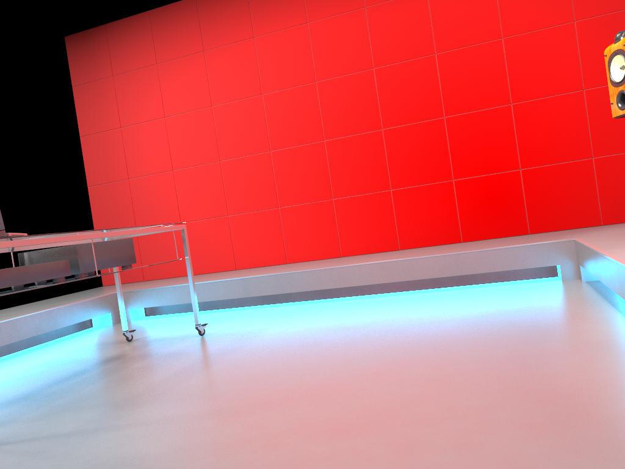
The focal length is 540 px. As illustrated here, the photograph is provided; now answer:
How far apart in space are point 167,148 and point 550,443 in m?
4.46

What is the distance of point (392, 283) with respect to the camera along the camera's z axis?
3.88m

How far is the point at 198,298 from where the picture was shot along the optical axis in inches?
164

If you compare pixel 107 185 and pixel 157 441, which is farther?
pixel 107 185

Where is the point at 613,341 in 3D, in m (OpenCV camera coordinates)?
(1.08, 0.38, 1.94)

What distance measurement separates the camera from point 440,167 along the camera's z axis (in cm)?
430

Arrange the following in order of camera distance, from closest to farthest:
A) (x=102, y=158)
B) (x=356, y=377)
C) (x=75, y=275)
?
(x=356, y=377)
(x=75, y=275)
(x=102, y=158)

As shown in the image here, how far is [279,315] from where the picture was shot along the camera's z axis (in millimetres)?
3601

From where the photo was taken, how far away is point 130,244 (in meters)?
2.97

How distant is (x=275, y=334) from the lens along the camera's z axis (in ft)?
9.76

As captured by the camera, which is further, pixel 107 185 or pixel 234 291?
pixel 107 185

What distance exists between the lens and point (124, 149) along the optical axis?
522cm

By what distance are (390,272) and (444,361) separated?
5.54ft

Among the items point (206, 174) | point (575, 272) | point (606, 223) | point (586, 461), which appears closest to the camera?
point (586, 461)

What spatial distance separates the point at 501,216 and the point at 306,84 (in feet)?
6.35

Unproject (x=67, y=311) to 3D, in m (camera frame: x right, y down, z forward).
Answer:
(-1.76, 0.55, 3.88)

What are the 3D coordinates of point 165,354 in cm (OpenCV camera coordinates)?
(-78, 64, 287)

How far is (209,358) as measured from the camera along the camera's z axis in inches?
103

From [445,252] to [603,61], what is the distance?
72.1 inches

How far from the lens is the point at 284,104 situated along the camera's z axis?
467 cm

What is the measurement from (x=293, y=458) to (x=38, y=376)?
1976 mm

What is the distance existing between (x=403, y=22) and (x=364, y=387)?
336cm

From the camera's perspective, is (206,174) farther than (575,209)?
Yes
